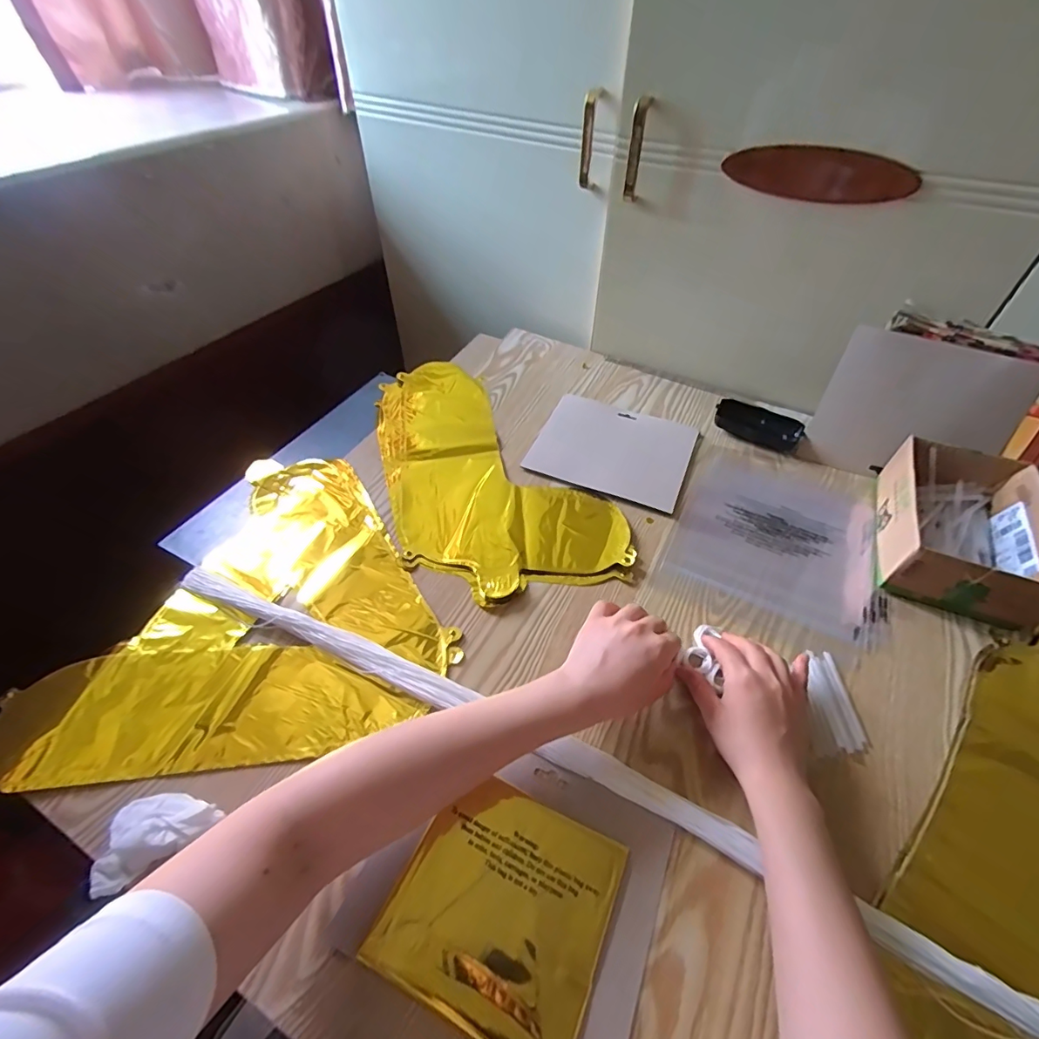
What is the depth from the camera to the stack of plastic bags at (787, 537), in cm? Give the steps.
Edge pixels: (675, 525), (887, 611)
Real size across the line of sight ≈ 25.9 cm
Size in pixels = √((887 - 675)² + (611 - 525)²) = 229 px
Focal length ≈ 490 px
Distance = focal length · real size / size in pixels = 490 · 25.9 / 229 = 55.4 cm
